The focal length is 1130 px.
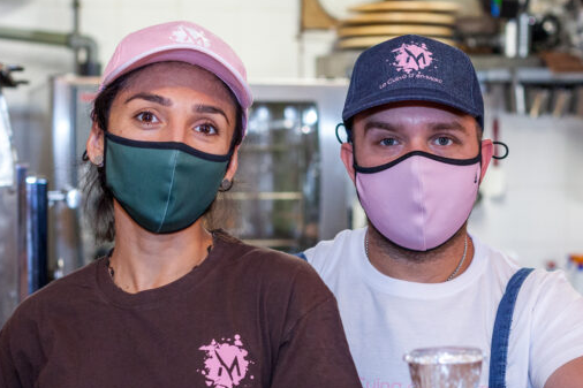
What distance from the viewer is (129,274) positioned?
5.29 feet

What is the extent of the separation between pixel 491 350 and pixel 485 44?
3060 mm

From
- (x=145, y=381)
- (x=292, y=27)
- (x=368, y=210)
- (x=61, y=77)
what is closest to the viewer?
(x=145, y=381)

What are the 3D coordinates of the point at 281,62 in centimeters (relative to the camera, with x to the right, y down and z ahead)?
(-4, -56, 483)

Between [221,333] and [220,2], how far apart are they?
3421 millimetres

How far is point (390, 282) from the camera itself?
1.81m

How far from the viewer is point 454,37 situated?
4640 mm

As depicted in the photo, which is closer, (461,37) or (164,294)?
(164,294)

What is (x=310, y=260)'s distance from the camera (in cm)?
195

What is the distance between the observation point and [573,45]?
4643 millimetres

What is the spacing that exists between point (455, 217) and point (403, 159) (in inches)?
4.7

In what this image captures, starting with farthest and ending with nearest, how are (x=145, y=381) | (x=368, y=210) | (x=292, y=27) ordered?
(x=292, y=27) → (x=368, y=210) → (x=145, y=381)

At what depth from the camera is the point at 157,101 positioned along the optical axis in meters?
1.57

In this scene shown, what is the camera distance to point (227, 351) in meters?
1.51

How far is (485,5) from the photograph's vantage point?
491 cm

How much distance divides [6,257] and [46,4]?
83.4 inches

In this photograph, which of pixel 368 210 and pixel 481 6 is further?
pixel 481 6

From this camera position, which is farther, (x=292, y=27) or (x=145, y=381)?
(x=292, y=27)

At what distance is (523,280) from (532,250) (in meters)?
3.28

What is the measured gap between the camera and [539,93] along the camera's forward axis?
15.9 ft

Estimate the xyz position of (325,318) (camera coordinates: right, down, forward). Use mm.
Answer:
(46, 170, 1531)

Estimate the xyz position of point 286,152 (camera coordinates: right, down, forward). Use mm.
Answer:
(-20, -159, 4370)

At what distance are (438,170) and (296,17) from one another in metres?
3.22
